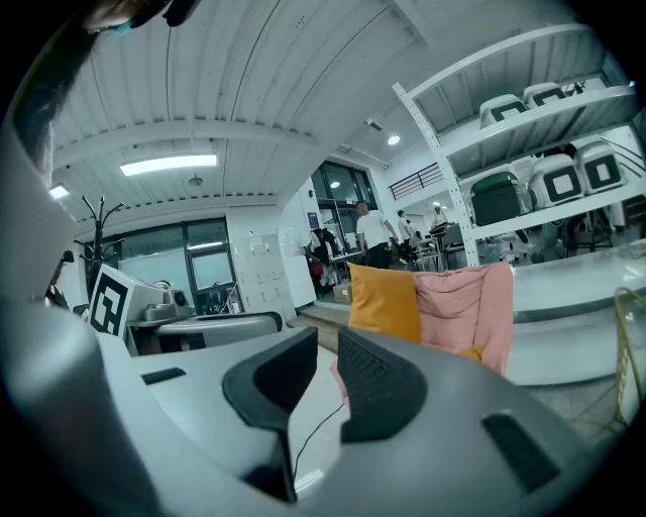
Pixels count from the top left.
From the camera, how far is the spot at pixel [215, 239], in meters? Leave out the unit. -> 2.88
Straight-line distance, the spot at pixel [201, 326] to the spot at pixel [208, 219], in meters? Leave out the unit. -> 3.85
Looking at this photo, what's the depth of the spot at pixel [208, 219], in meters? Leave out the unit. -> 2.84
Work out how far the spot at pixel [287, 275] is from the spot at pixel [255, 162]. Use meters. Leave out the unit. -> 2.07
